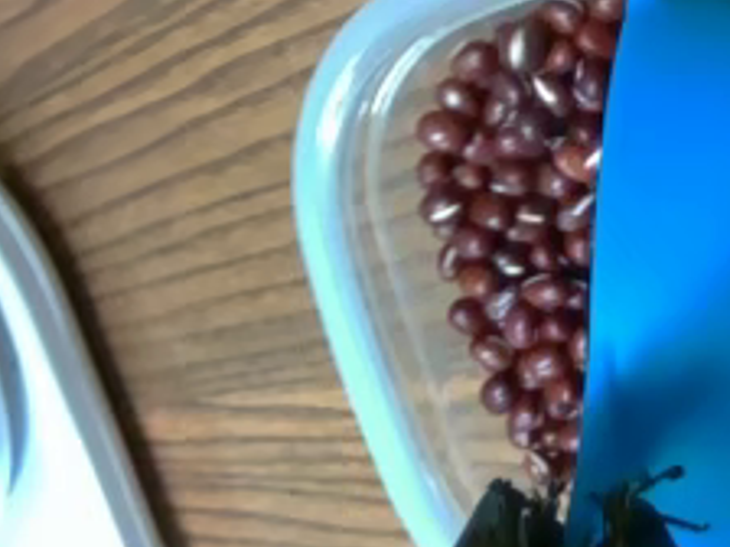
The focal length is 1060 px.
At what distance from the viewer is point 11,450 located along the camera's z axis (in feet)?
1.04

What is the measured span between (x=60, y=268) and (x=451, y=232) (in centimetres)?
18.1

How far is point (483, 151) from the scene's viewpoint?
0.543 ft

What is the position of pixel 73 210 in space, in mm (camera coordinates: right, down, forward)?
(-77, -18, 311)

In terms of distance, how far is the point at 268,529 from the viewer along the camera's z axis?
1.043 feet

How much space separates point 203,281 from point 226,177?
3.3cm

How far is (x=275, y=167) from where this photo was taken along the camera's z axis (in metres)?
0.26

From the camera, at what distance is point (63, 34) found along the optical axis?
28.7 centimetres

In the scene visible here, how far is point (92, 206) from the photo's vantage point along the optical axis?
30.7 centimetres

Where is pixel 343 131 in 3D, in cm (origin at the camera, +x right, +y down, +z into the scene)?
(-0.2, -2.1, 15.6)

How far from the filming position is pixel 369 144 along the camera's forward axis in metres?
0.16

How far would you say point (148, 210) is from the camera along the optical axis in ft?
0.97

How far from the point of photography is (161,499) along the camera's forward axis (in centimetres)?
34.0

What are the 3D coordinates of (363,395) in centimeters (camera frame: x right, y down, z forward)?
(0.1, 1.9, 17.1)
